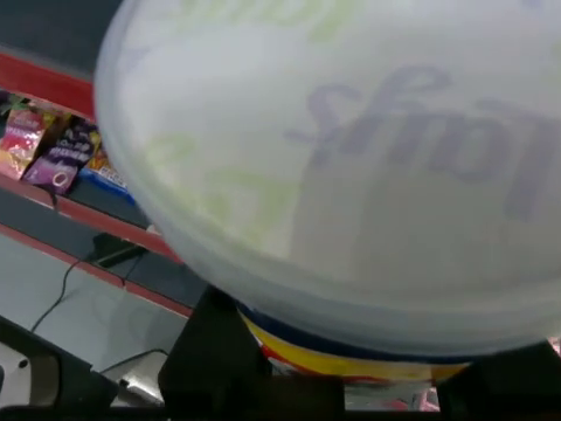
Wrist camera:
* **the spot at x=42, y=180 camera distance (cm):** 84.6
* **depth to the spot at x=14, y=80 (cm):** 42.9
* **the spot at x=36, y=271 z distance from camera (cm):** 132.7
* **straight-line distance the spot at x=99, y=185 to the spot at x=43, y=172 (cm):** 13.4
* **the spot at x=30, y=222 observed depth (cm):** 129.4
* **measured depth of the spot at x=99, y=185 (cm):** 82.5
